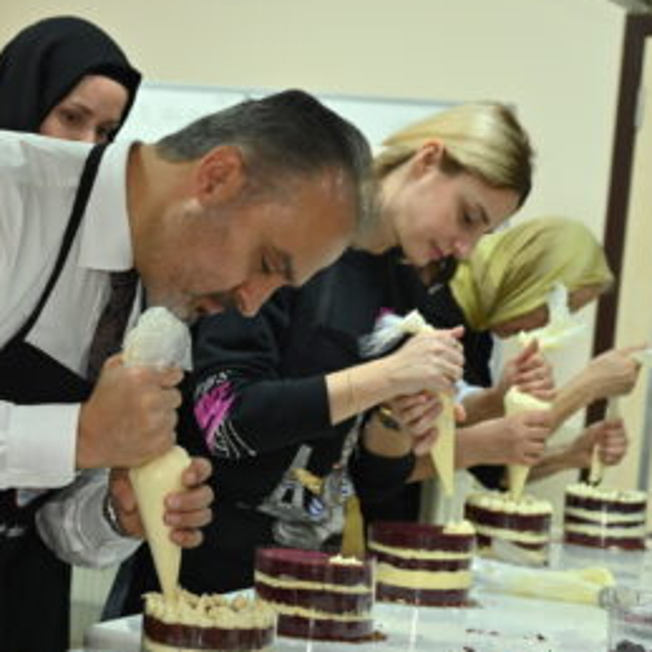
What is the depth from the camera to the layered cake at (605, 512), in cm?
505.1
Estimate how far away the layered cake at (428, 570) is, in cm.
372.7
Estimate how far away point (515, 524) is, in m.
4.566
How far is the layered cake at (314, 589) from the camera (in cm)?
320.7
